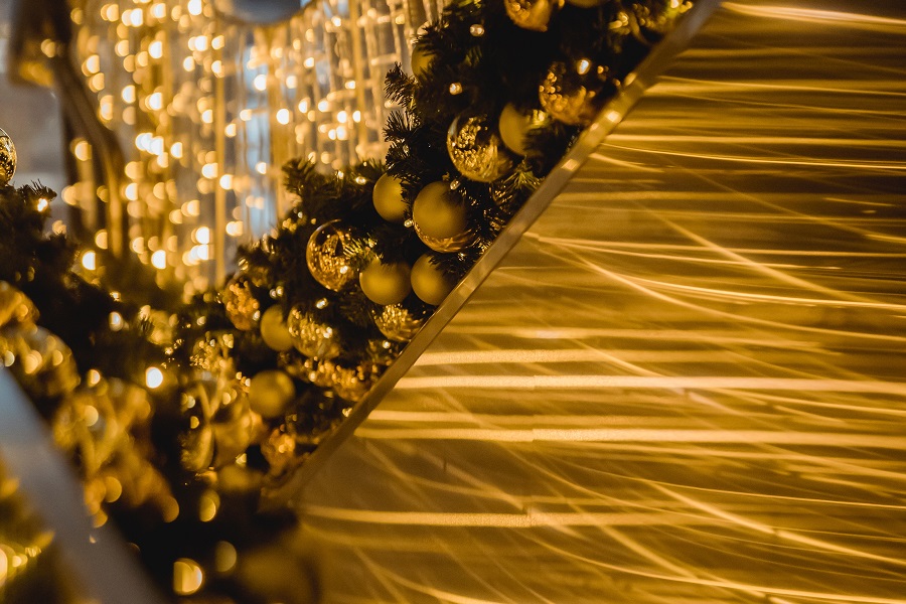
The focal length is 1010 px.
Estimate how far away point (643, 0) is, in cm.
95.3
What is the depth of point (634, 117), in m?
0.90
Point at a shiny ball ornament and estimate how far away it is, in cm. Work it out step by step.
Location: (234, 426)
Opposite edges: (224, 465), (238, 384)
Apparent size = sqrt((238 - 224)^2 + (465 - 384)^2) = 82 px
True size: about 10.0 cm
Distance from the camera = focal length * true size / apparent size = 1010 * 10.0 / 82 = 123.2 cm
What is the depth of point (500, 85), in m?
1.00
